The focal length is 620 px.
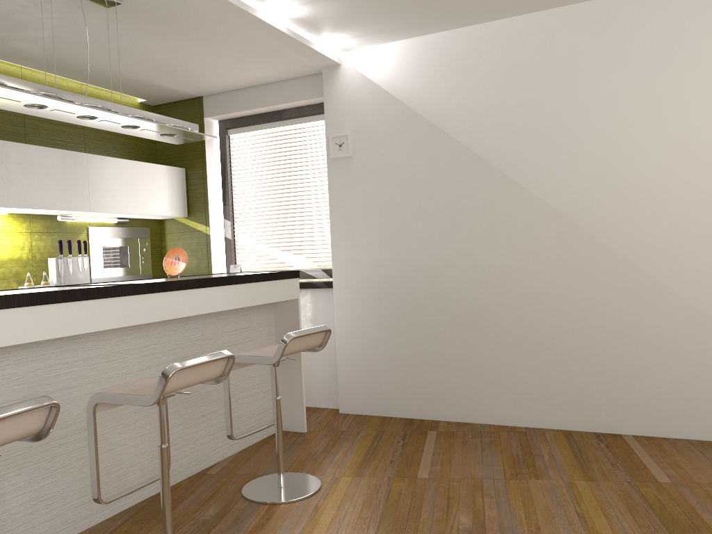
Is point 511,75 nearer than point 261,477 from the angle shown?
No

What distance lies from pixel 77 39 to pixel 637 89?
11.5 feet

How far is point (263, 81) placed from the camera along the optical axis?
5021 mm

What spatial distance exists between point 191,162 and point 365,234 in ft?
6.12

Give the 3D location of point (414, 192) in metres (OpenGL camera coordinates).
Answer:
(0.42, 0.54, -4.45)

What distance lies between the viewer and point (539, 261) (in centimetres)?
409

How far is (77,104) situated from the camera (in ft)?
9.49

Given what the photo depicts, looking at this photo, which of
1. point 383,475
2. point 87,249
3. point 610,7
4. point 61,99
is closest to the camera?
point 61,99

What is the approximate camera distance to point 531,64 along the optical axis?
407 cm

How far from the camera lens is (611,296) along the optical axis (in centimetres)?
391

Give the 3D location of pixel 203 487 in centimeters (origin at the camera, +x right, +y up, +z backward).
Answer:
(-83, -120, -335)

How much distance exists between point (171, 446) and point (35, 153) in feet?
7.26

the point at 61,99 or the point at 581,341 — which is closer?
the point at 61,99

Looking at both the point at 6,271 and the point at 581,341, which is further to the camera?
the point at 6,271

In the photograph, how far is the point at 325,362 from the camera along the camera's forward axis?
496cm

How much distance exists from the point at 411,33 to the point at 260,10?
3.67 ft

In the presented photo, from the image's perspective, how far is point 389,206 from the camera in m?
4.54

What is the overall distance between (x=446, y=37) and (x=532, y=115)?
842mm

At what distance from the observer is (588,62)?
391 centimetres

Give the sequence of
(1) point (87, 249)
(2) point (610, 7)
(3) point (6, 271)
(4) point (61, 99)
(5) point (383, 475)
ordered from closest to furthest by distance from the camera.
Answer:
1. (4) point (61, 99)
2. (5) point (383, 475)
3. (2) point (610, 7)
4. (3) point (6, 271)
5. (1) point (87, 249)

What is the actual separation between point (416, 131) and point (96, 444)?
300 cm

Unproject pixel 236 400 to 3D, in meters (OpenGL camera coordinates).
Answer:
(-0.76, -0.85, -3.95)

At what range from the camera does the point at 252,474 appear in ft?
11.5
